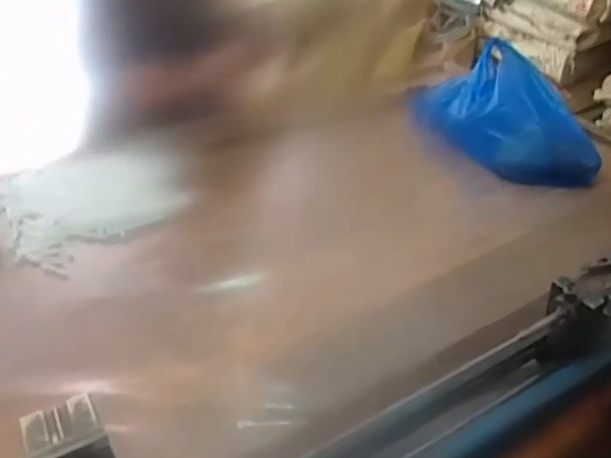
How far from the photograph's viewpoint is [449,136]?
1106 millimetres

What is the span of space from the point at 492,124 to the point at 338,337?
0.456 m

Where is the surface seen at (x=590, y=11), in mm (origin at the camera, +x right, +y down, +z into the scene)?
(814, -623, 1670)

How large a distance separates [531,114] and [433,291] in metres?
0.368

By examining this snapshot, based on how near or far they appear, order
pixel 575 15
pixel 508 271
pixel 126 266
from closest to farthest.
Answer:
pixel 508 271 → pixel 126 266 → pixel 575 15

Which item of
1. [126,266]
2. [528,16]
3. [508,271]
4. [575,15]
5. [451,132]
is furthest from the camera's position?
[528,16]

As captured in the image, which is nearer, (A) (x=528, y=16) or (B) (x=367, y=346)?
(B) (x=367, y=346)

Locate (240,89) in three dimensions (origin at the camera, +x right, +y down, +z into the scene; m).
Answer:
(-0.147, -0.324, 1.448)

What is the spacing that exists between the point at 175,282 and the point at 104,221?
0.168 meters

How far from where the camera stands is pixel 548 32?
5.957ft

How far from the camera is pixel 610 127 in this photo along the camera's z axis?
177.1 centimetres

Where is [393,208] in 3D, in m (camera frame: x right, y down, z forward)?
(0.146, -0.034, 1.000)

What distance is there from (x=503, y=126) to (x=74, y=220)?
0.717 meters

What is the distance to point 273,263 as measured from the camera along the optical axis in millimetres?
964

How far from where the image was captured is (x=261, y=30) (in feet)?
4.584

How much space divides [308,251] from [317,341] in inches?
5.78

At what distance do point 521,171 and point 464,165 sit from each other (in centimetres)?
11.5

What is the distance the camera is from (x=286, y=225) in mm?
1021

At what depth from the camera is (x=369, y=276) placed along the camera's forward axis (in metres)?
0.920

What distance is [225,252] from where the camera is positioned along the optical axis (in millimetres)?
983

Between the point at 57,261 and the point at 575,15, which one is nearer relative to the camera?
the point at 57,261

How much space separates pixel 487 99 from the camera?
1.043 meters

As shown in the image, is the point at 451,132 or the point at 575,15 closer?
the point at 451,132
